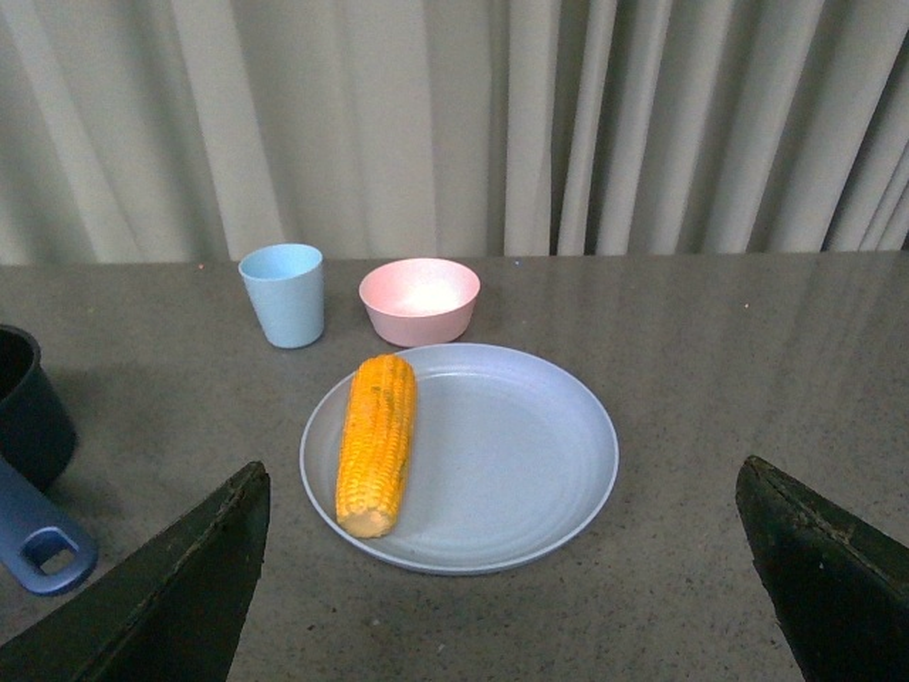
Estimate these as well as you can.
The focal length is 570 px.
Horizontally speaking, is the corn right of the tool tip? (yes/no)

no

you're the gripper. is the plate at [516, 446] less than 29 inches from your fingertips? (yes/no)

yes

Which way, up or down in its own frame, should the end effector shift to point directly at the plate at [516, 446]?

down

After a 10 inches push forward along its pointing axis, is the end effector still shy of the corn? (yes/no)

no

